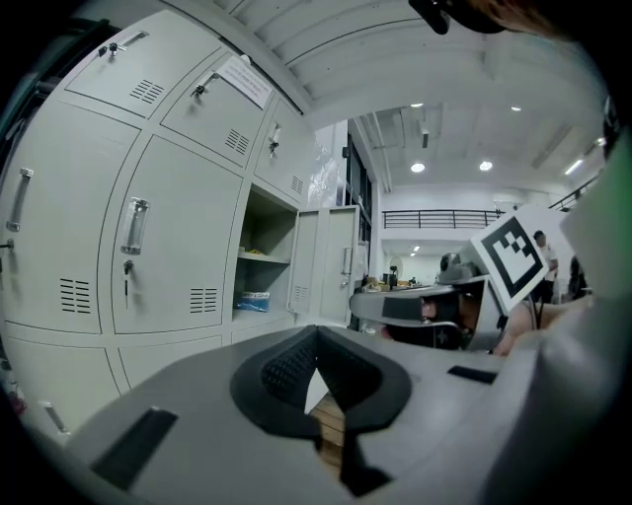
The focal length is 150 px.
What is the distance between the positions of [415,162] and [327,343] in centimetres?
700.5

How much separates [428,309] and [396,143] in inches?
241.57

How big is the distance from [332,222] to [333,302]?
0.297 metres

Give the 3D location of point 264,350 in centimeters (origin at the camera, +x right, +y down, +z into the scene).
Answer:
(-2.7, 5.2, 6.8)

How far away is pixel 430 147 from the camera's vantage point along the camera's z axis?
3715 mm

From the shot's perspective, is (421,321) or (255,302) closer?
(421,321)

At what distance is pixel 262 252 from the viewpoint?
30.97 inches

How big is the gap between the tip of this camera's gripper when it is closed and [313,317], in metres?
0.463

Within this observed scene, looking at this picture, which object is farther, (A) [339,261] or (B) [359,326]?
(B) [359,326]

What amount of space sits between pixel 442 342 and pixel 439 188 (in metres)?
7.808

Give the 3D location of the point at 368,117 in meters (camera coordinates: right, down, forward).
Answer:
(1.523, -3.879, 3.262)

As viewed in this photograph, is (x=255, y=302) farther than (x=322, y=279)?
Yes

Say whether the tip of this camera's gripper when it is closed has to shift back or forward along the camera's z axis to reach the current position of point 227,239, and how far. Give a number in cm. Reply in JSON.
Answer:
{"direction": "forward", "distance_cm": 25.4}

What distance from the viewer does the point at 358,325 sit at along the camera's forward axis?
6.446 feet

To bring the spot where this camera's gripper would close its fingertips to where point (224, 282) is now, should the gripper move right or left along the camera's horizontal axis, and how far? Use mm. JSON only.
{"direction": "left", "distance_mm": 251}

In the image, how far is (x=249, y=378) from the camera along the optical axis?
4.6cm

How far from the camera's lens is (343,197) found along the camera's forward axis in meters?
2.163

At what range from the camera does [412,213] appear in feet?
18.496

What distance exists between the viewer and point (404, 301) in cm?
11.8

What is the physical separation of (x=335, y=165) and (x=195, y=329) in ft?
4.232

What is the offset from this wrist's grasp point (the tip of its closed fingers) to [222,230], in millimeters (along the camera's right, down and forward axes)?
(-250, -113, 241)

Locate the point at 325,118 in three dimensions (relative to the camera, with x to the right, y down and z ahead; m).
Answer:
(0.106, -1.455, 1.289)

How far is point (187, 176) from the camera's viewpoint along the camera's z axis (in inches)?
10.15

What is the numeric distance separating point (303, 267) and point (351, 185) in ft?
10.646

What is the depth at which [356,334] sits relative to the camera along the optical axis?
0.090 m

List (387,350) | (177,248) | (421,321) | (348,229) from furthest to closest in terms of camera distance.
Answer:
(348,229), (177,248), (421,321), (387,350)

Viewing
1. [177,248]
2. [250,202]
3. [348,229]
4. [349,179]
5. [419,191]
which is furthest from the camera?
[419,191]
